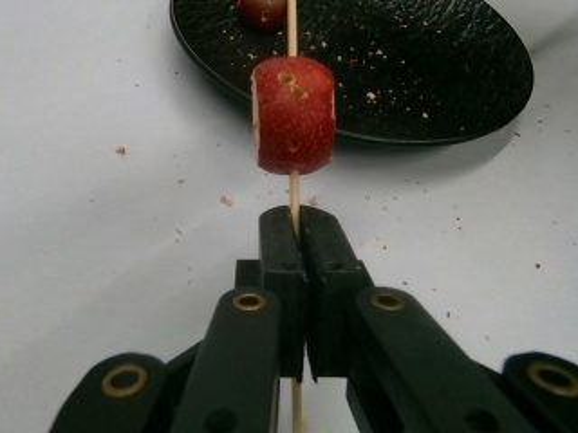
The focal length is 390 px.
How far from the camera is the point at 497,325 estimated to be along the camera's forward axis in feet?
0.51

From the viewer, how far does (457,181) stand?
0.20m

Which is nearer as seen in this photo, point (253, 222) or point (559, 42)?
point (253, 222)

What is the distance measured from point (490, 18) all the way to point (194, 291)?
0.25m

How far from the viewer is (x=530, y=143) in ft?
0.75

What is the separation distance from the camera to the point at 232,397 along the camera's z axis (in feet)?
0.16

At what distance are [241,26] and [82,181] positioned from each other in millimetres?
131

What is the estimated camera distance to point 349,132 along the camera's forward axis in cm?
17.0

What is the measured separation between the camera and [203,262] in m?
0.15

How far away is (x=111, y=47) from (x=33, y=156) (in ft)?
0.28

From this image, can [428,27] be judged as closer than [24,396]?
No

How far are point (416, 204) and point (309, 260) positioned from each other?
11.5 centimetres

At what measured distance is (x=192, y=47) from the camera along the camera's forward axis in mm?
186

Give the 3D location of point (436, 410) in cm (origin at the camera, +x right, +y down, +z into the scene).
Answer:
(1.7, 2.3, 4.7)

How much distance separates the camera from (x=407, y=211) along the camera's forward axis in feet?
0.60

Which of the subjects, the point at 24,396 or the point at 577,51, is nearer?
the point at 24,396

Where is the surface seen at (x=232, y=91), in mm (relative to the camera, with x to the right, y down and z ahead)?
(-26, -56, 174)

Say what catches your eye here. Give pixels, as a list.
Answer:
- wooden skewer (289, 27)
